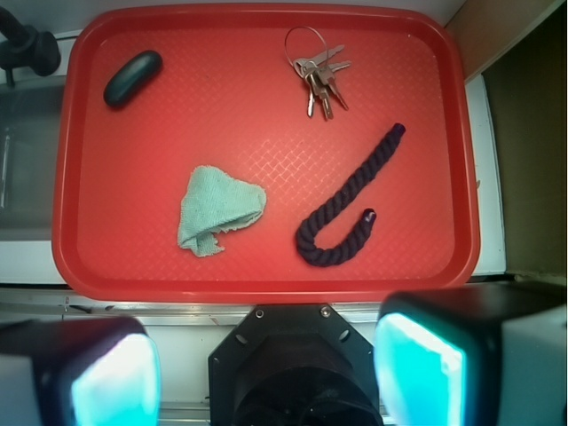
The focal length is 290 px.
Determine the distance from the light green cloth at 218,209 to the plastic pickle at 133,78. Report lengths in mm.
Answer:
Close to 165 mm.
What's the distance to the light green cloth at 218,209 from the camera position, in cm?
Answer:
The light green cloth at 218,209 sits about 28.4 cm away.
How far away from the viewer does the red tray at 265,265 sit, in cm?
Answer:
About 29.7 cm.
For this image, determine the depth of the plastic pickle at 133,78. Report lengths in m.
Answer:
Estimated at 0.295 m.
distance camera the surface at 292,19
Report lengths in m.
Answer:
About 0.320 m.
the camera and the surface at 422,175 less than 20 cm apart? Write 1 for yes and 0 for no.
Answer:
0
